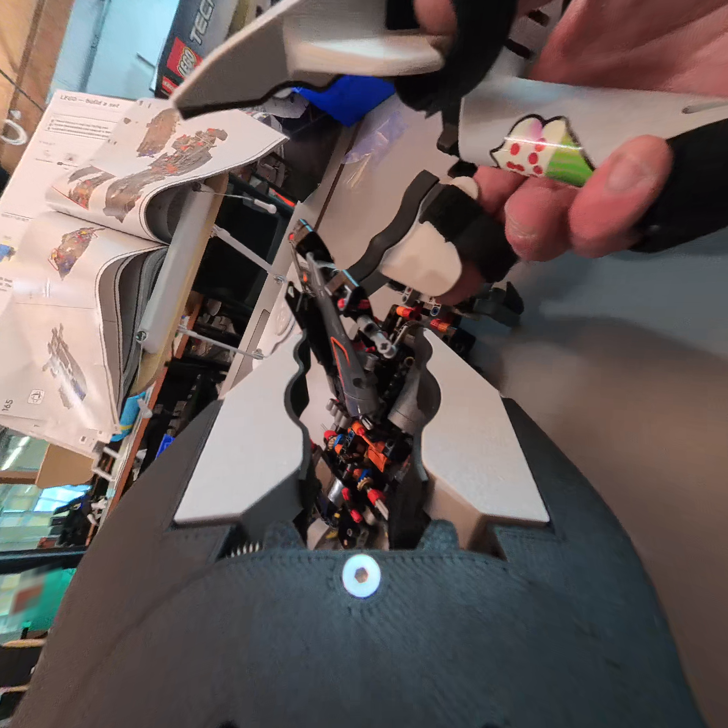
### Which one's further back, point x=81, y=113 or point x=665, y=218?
point x=81, y=113

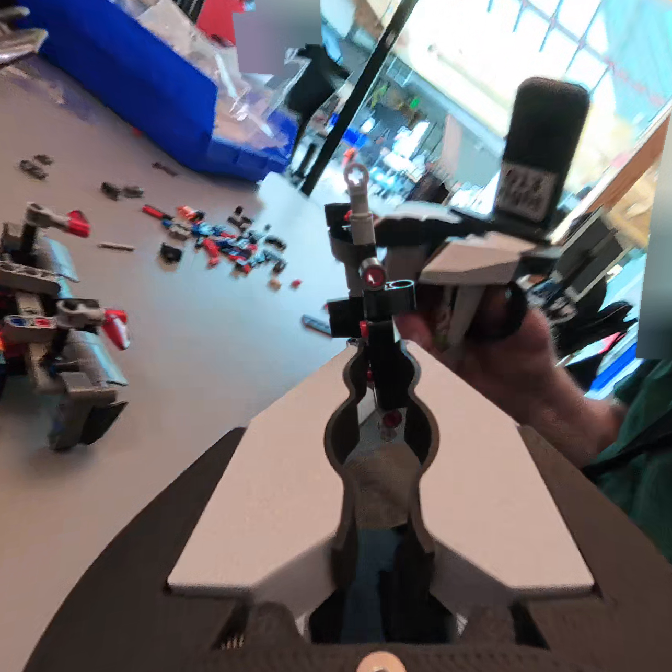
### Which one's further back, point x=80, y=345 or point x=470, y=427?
point x=80, y=345

